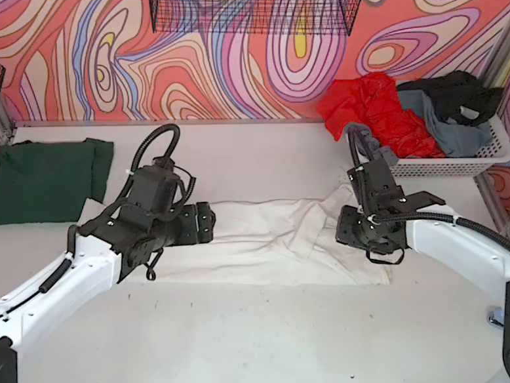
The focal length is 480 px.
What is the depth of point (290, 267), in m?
0.96
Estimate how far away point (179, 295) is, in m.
0.94
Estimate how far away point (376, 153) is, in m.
1.03
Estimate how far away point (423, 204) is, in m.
0.67
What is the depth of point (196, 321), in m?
0.92
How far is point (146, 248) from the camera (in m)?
0.64
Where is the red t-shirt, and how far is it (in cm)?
(373, 102), 118.0 cm
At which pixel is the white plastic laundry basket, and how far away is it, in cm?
(427, 147), 109.4 cm
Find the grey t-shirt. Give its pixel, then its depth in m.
(453, 139), 1.076 m
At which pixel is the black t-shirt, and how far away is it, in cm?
(462, 99), 113.6 cm
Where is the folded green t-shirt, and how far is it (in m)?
(24, 187), 1.087 m
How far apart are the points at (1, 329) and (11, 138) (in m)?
0.88
